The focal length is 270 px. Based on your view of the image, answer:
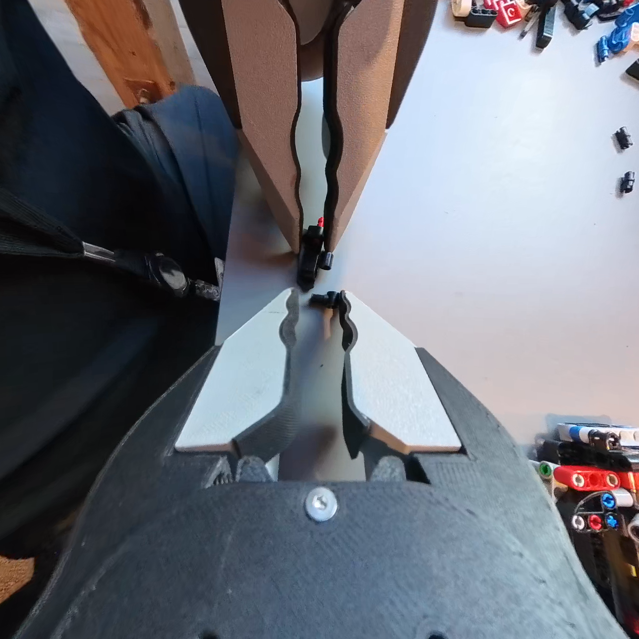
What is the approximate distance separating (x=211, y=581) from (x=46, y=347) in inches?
5.14

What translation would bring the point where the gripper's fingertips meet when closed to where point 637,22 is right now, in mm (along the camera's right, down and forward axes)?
(273, -241, 77)

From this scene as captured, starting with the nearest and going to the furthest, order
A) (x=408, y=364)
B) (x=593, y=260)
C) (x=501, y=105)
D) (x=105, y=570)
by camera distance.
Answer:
(x=105, y=570), (x=408, y=364), (x=593, y=260), (x=501, y=105)

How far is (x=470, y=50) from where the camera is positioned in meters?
0.214

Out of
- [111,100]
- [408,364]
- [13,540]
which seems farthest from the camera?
[111,100]

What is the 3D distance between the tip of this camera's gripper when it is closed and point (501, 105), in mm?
209

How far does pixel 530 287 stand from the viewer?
0.555 feet

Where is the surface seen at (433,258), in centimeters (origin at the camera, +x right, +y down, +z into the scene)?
(7.2, -3.8, 16.8)

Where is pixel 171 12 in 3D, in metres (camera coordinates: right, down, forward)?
(-0.407, -0.846, 0.738)

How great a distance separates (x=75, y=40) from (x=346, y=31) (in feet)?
5.555

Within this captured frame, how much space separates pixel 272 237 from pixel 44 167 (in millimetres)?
101

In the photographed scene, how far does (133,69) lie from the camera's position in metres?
0.735

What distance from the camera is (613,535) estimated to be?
0.116 m

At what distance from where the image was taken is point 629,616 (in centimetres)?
11.2

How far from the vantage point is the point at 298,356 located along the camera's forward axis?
0.147 metres

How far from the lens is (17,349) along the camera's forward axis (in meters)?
0.108

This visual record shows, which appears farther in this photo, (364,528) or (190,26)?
(190,26)

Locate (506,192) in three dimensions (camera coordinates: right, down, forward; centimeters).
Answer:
(12.9, -8.7, 18.5)

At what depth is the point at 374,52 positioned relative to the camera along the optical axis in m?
0.104

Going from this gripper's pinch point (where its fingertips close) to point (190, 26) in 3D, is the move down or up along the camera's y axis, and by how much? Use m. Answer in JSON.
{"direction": "up", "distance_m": 0.085}

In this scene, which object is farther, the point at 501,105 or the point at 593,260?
the point at 501,105

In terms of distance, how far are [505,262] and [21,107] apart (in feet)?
0.818

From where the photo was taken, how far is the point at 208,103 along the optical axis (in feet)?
0.935

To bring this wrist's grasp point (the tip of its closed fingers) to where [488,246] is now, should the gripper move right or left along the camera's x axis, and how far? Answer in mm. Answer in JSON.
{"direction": "right", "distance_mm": 110}

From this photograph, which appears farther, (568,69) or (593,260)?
(568,69)

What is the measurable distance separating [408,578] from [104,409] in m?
0.161

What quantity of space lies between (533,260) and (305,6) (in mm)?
182
